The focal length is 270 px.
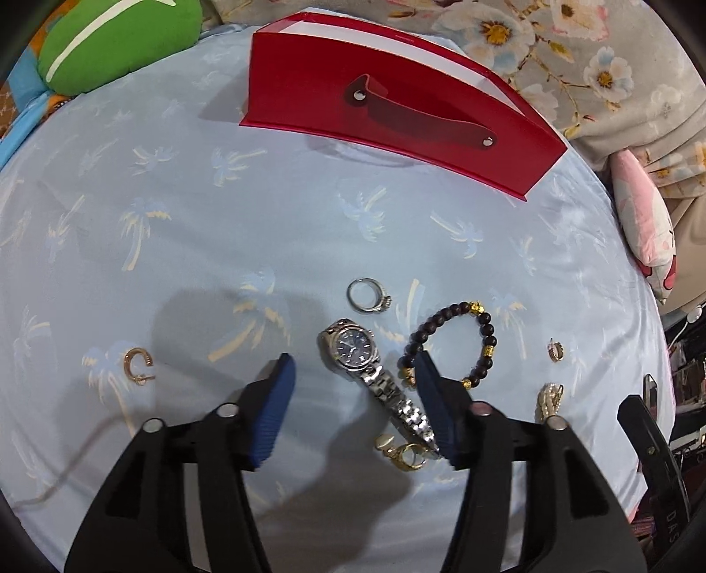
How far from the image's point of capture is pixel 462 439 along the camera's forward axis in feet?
0.22

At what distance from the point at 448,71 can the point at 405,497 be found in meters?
0.53

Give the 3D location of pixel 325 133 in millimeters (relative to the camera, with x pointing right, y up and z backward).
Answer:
(-25, 137, -217)

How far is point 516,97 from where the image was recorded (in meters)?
0.27

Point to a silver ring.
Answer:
[368,295]

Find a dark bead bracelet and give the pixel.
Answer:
[459,344]

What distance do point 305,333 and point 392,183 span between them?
5.55 inches

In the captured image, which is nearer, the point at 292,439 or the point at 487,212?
the point at 292,439

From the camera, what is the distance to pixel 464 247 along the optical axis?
19.6 cm

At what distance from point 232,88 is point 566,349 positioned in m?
0.44

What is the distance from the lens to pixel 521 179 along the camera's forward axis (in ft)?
0.82

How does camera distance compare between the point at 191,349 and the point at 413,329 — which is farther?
the point at 413,329

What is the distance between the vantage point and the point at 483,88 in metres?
0.33

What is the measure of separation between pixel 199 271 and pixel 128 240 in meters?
0.06

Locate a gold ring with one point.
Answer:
[408, 454]

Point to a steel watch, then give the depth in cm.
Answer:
[357, 352], 13.2 cm

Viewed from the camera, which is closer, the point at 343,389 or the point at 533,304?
the point at 343,389

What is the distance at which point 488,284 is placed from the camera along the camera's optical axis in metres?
0.18

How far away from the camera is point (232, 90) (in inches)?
9.04

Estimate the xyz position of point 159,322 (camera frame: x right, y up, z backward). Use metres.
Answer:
(-0.100, -0.019, -0.113)

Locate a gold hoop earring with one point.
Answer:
[139,363]

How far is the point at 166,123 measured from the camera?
0.594ft
